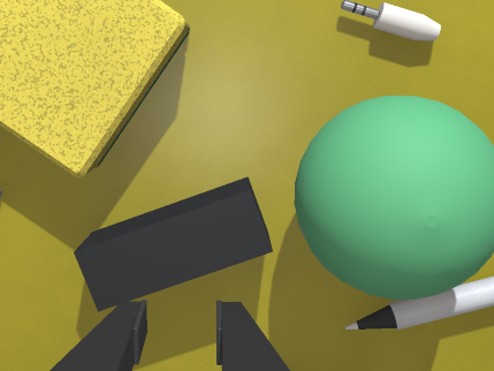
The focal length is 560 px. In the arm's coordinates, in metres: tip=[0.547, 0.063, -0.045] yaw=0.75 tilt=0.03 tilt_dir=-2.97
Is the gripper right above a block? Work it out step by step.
Block: pixel (173, 244)
Where the gripper would land: (189, 278)
Gap right in the image ≈ -0.006 m
Gap up in the image ≈ 0.013 m
Image right, in the arm's axes = (cos(yaw), sin(yaw)) = (cos(0.75), sin(0.75)) = (0.732, 0.682)
Image up, in the arm's axes = (-sin(yaw), cos(yaw)) = (-0.682, 0.732)
Move = gap right × image right + gap up × image up = -0.006 × (0.732, 0.682) + 0.013 × (-0.682, 0.732) = (-0.013, 0.005) m
New position = tip + move = (0.547, 0.063) + (-0.013, 0.005) = (0.534, 0.068) m
Length of the move = √((-0.013)² + 0.005²) = 0.014 m
Lined up (within 0.02 m)? 0.014 < 0.02, so yes
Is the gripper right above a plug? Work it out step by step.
Plug: pixel (397, 21)
Where the gripper would land: (189, 278)
Gap right in the image ≈ 0.073 m
Gap up in the image ≈ 0.090 m
Image right, in the arm's axes = (cos(yaw), sin(yaw)) = (cos(0.75), sin(0.75)) = (0.732, 0.682)
Image up, in the arm's axes = (-sin(yaw), cos(yaw)) = (-0.682, 0.732)
Move = gap right × image right + gap up × image up = 0.073 × (0.732, 0.682) + 0.090 × (-0.682, 0.732) = (-0.008, 0.116) m
New position = tip + move = (0.547, 0.063) + (-0.008, 0.116) = (0.539, 0.179) m
Length of the move = √((-0.008)² + 0.116²) = 0.116 m
Lined up (within 0.02 m)? 0.116 ≥ 0.02, so no
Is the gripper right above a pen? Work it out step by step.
Pen: pixel (477, 295)
Where the gripper would land: (189, 278)
Gap right in the image ≈ 0.108 m
Gap up in the image ≈ -0.012 m
Image right, in the arm's axes = (cos(yaw), sin(yaw)) = (cos(0.75), sin(0.75)) = (0.732, 0.682)
Image up, in the arm's axes = (-sin(yaw), cos(yaw)) = (-0.682, 0.732)
Move = gap right × image right + gap up × image up = 0.108 × (0.732, 0.682) + (-0.012) × (-0.682, 0.732) = (0.087, 0.065) m
New position = tip + move = (0.547, 0.063) + (0.087, 0.065) = (0.634, 0.128) m
Length of the move = √(0.087² + 0.065²) = 0.109 m
Lined up (within 0.02 m)? 0.109 ≥ 0.02, so no
